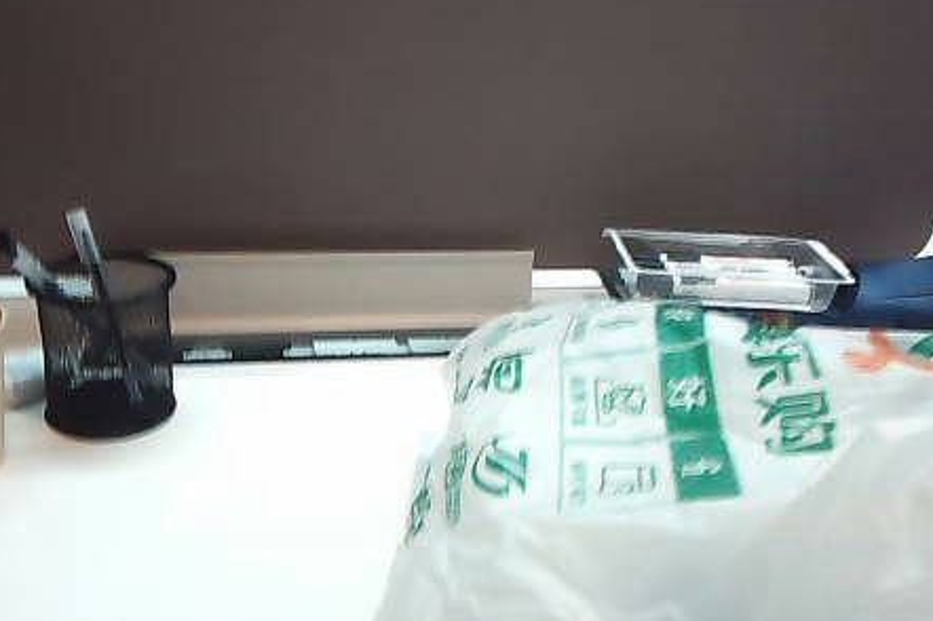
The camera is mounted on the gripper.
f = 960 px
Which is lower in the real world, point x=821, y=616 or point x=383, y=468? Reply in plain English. The one that's lower is point x=383, y=468.
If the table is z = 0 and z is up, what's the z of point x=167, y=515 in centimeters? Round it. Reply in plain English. Point x=167, y=515 is 0cm above the table.
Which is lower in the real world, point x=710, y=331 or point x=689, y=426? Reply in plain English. Of point x=710, y=331 and point x=689, y=426, point x=689, y=426 is lower.
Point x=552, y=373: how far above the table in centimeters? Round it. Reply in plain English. Relative to the table, the height of point x=552, y=373 is 14cm.
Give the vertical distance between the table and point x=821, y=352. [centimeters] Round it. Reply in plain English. Point x=821, y=352 is 17cm above the table.
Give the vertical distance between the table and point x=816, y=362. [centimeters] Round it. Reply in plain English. Measured up from the table, point x=816, y=362 is at 17cm.
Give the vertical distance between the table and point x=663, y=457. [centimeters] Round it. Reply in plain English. Point x=663, y=457 is 14cm above the table.
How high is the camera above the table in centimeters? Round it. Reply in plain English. The lens's height over the table is 33cm.
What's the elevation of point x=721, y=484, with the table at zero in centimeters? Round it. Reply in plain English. Relative to the table, the height of point x=721, y=484 is 14cm.
